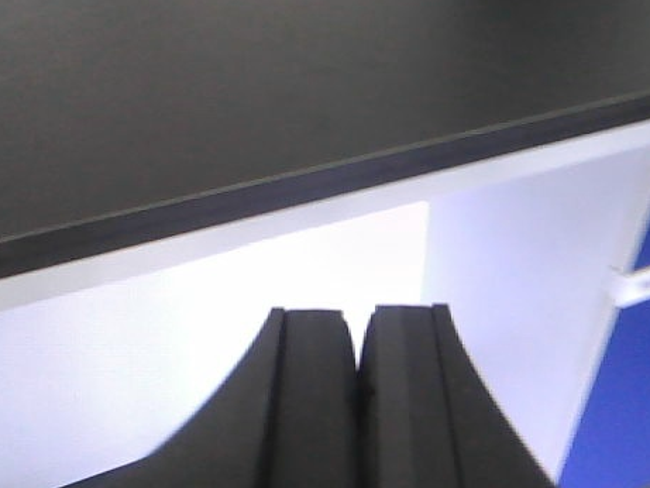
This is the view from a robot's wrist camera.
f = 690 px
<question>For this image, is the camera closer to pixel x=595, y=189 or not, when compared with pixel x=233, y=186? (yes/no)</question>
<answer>No.</answer>
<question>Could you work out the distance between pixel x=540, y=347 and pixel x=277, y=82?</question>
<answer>Around 46.9 centimetres.</answer>
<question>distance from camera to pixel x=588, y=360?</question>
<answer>Around 71.1 centimetres.</answer>
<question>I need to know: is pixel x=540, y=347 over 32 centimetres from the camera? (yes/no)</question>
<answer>Yes.</answer>
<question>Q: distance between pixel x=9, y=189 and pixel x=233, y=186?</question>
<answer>Around 12.4 centimetres.</answer>
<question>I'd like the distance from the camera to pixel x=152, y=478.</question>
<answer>Around 7.9 centimetres.</answer>
